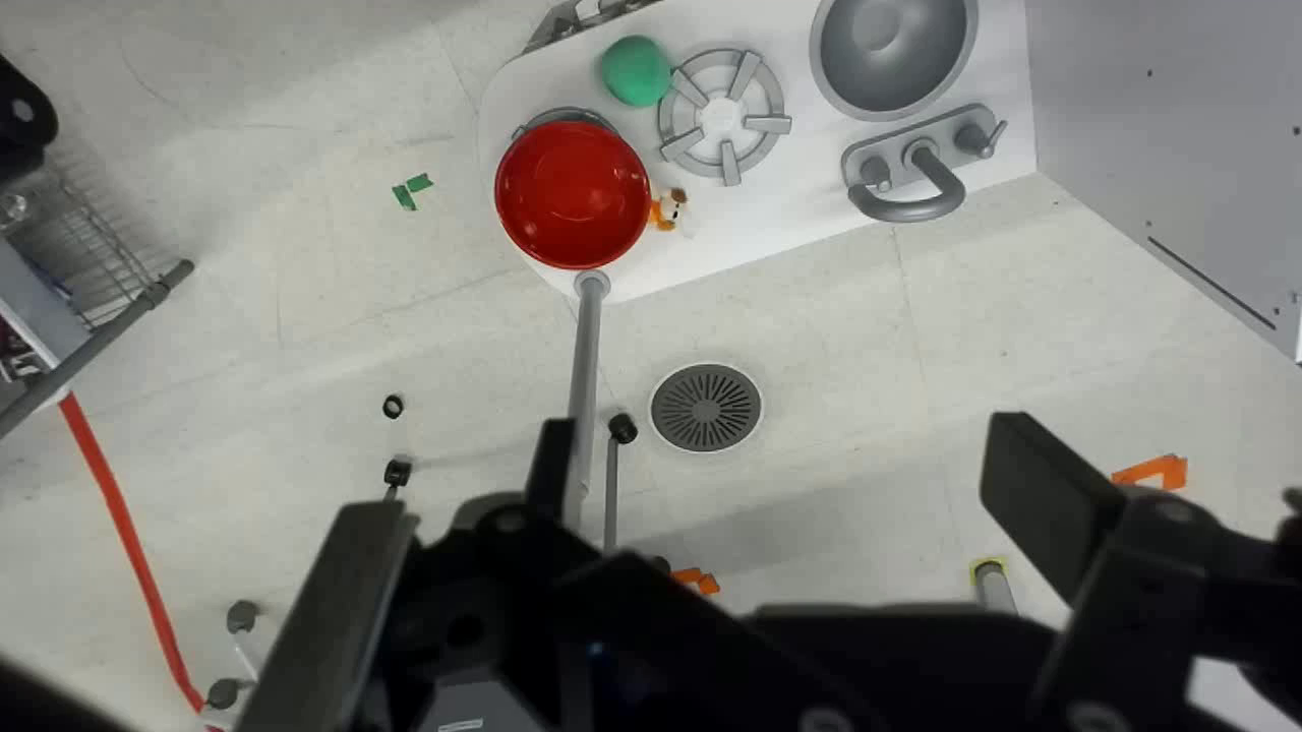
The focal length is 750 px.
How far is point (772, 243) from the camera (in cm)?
88.4
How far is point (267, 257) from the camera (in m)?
1.36
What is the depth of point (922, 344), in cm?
145.5
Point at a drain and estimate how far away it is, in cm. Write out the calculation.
Position in the image: (707, 394)
Edges: (650, 408), (760, 408)
Size in pixels = 760 - 650 = 110 px
Real size ≈ 22.8 cm
Depth = focal length * real size / size in pixels = 750 * 22.8 / 110 = 155.5 cm
